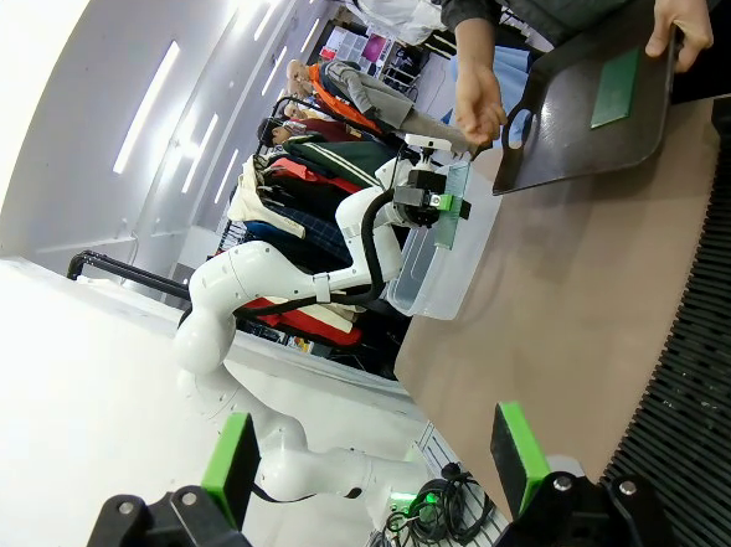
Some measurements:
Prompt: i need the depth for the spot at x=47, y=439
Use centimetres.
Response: Approx. 93.0 cm.

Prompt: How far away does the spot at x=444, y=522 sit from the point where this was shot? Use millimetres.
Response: Approx. 594 mm.

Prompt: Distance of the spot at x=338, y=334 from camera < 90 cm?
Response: No.

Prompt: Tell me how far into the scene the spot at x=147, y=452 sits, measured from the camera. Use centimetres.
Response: Approx. 97.6 cm.

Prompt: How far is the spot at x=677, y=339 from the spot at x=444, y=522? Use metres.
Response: Approx. 0.429 m.

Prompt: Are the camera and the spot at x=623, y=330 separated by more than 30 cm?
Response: Yes.

